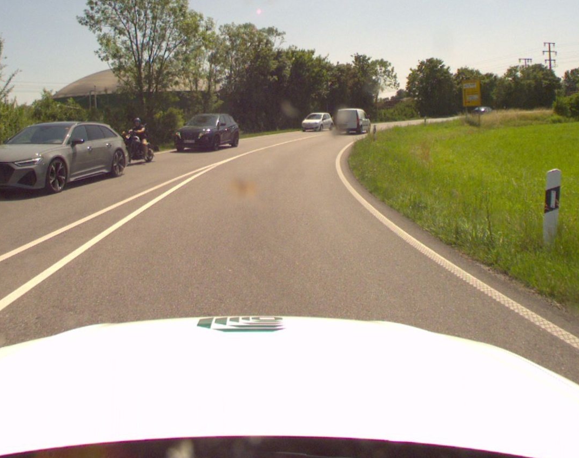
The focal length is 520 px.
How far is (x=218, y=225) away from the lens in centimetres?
747

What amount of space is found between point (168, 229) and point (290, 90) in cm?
4121

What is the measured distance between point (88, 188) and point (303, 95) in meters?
40.4

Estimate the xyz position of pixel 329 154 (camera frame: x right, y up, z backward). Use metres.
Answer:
(1.46, 2.76, -19.79)

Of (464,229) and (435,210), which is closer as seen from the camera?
(464,229)

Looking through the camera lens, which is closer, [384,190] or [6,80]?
[384,190]

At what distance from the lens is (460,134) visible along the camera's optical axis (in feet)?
148

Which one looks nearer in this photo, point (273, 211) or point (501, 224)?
point (501, 224)

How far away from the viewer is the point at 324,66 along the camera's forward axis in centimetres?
4843

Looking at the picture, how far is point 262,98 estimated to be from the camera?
4132cm

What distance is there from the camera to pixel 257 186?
1145cm

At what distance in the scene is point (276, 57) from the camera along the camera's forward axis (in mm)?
43110

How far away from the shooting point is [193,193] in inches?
410

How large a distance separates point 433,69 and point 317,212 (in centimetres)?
7415

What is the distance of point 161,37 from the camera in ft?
79.5

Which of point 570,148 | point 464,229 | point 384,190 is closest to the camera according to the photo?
point 464,229

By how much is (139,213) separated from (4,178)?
3520 mm

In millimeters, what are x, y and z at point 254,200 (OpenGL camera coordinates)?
(-651, 501, -9530)

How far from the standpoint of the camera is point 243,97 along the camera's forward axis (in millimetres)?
39357

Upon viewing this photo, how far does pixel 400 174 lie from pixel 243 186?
11.8 ft

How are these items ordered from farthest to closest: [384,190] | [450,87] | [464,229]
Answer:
[450,87], [384,190], [464,229]

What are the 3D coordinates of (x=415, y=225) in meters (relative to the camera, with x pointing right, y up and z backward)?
(1.67, 0.08, -7.43)

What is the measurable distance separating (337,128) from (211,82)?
9.13m
